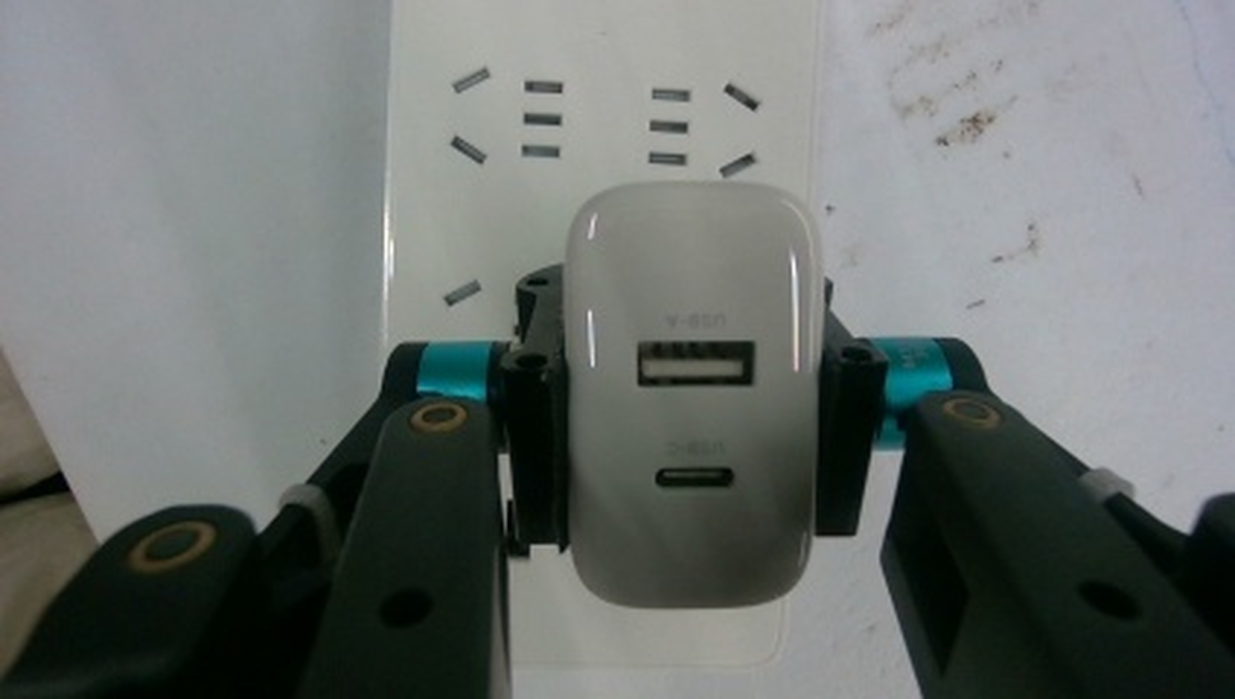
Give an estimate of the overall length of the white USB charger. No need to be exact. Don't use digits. sixty-one millimetres
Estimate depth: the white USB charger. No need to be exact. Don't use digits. eighty-eight millimetres
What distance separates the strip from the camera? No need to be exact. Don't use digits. one hundred twenty-five millimetres
